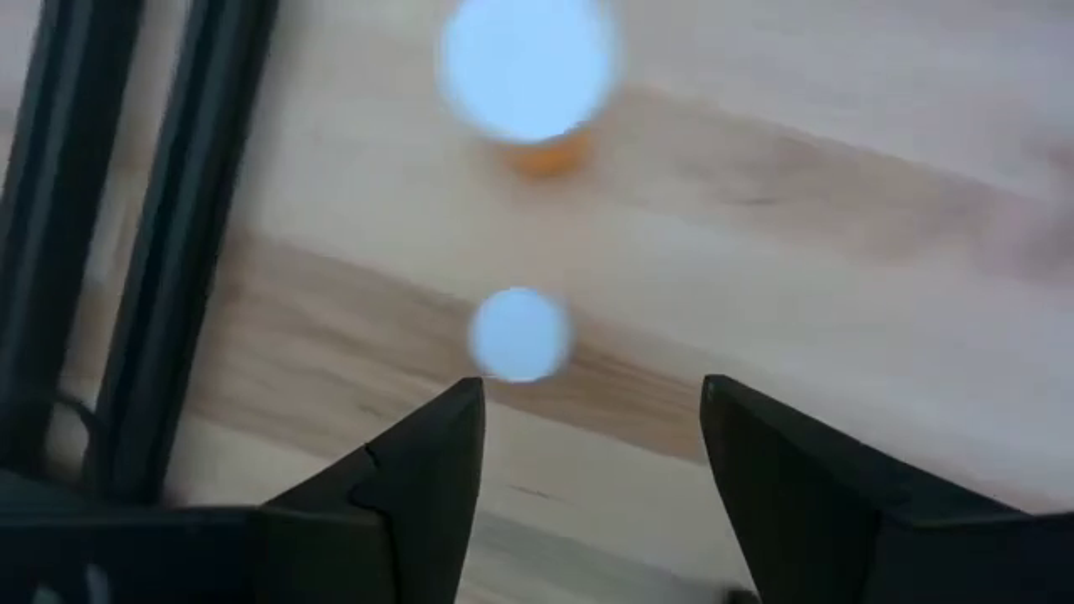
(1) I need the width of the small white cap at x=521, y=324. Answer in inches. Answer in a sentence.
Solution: The width of the small white cap at x=521, y=324 is 1.1 in.
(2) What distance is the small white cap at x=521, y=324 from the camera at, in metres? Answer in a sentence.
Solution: The distance between the lens and the small white cap at x=521, y=324 is 0.148 m.
